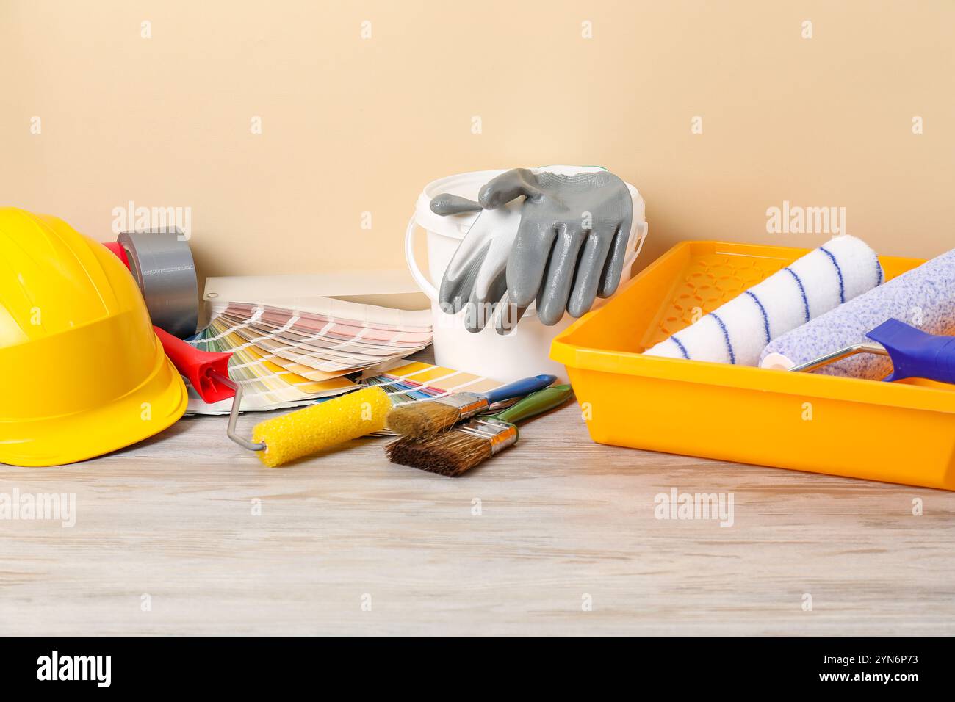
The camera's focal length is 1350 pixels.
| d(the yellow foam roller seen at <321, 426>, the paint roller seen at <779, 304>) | 48 cm. |
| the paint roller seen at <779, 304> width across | 6 cm. |
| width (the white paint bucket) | 23 cm. |
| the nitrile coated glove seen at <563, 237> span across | 12 cm. |
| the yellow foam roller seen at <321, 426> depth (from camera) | 132 cm. |
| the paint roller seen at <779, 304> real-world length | 25 cm. |
